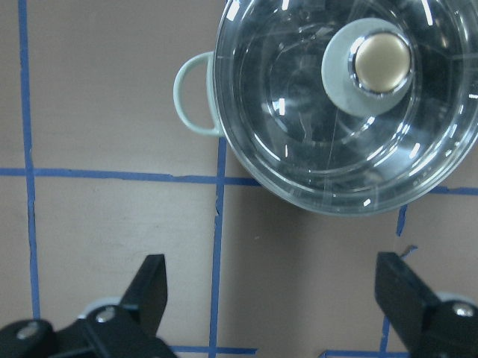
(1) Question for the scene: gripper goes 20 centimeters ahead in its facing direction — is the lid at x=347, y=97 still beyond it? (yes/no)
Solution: No.
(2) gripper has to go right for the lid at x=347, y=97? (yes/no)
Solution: Yes.
